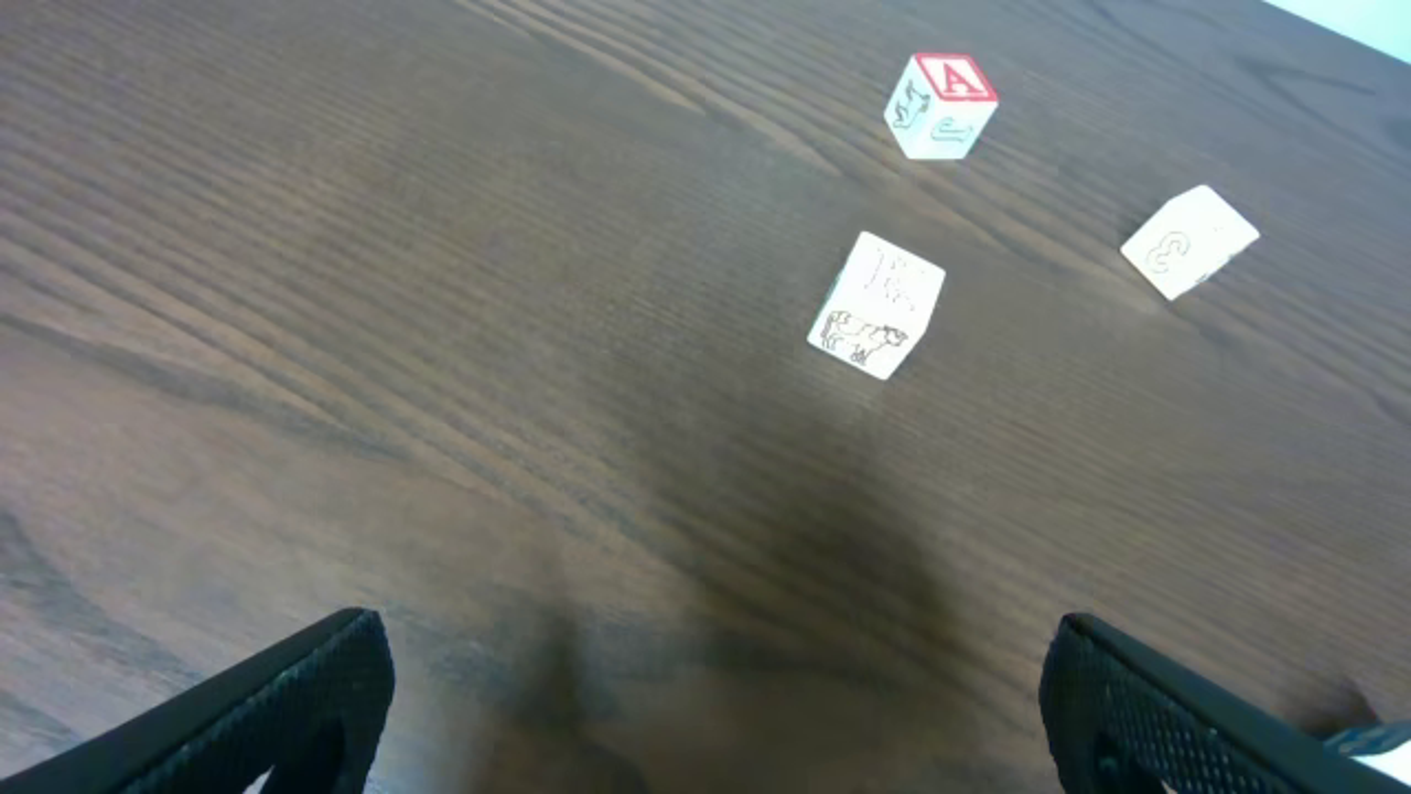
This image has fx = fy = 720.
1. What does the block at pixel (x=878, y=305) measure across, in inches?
1.2
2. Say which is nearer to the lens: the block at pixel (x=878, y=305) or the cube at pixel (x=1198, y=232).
block
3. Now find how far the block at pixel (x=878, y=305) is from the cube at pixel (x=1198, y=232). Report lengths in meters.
0.158
